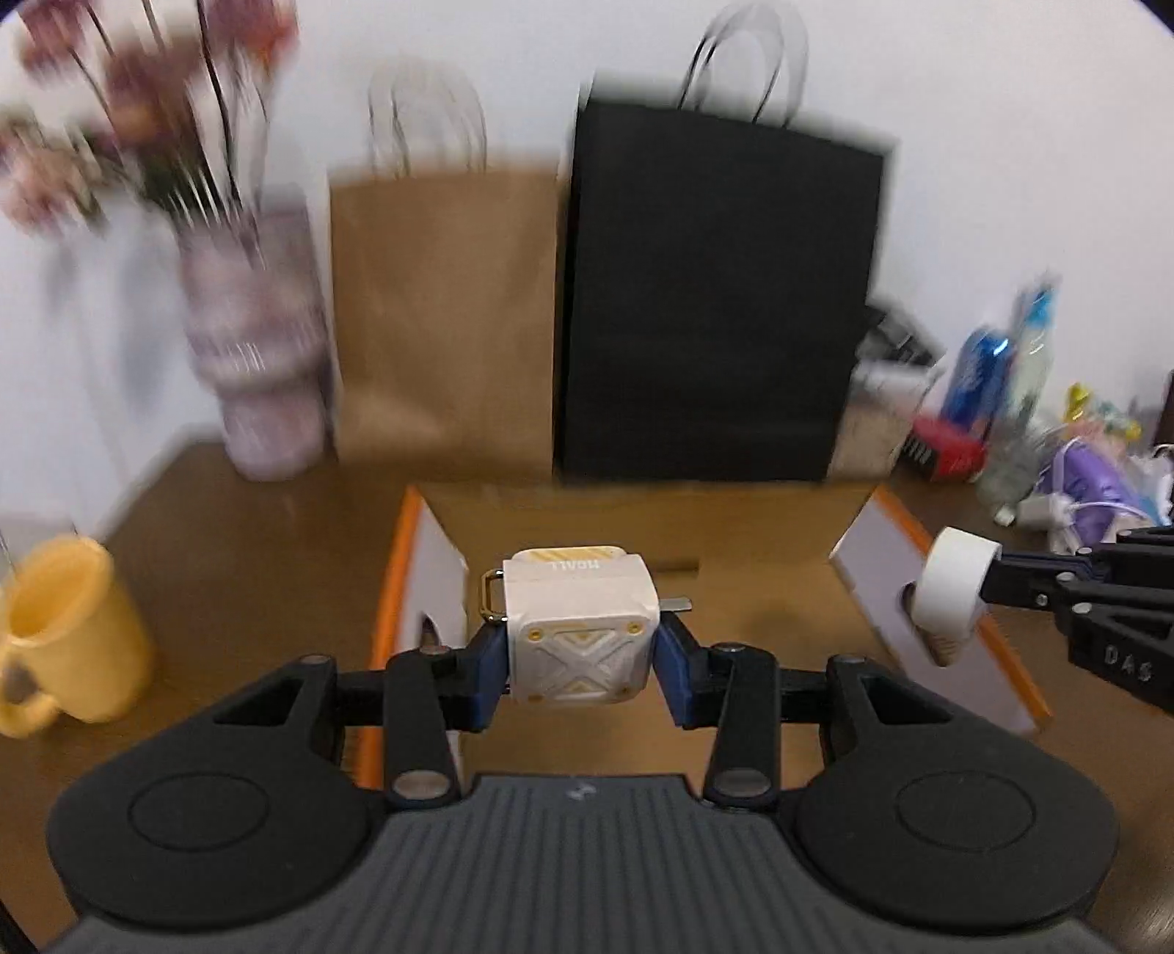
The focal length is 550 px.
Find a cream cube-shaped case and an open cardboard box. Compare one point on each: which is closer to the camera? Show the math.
Cream cube-shaped case: pixel (578, 632), depth ≈ 13.6 cm
Open cardboard box: pixel (866, 506), depth ≈ 37.4 cm
Depths: 13.6 < 37.4
Closer: cream cube-shaped case
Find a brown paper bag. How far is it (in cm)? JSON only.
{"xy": [441, 308], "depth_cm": 43.5}
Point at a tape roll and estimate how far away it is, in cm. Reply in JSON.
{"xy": [951, 588], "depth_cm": 17.2}
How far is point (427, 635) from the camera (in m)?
0.271
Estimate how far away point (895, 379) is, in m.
0.449
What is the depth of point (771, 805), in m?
0.057
